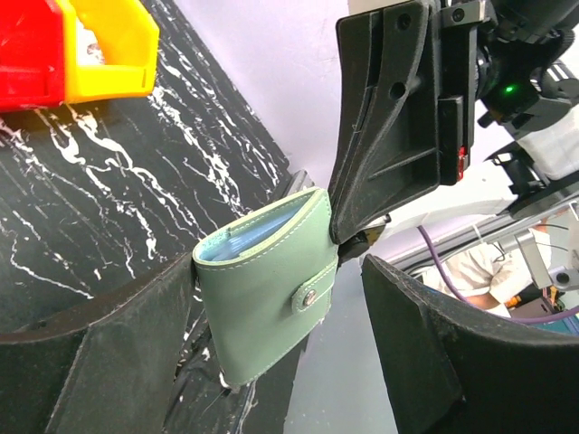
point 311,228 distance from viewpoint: 16.3 cm
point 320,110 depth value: 68.5 cm
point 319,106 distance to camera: 68.2 cm
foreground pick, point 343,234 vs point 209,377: point 343,234
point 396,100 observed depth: 17.6 cm
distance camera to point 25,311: 21.2 cm
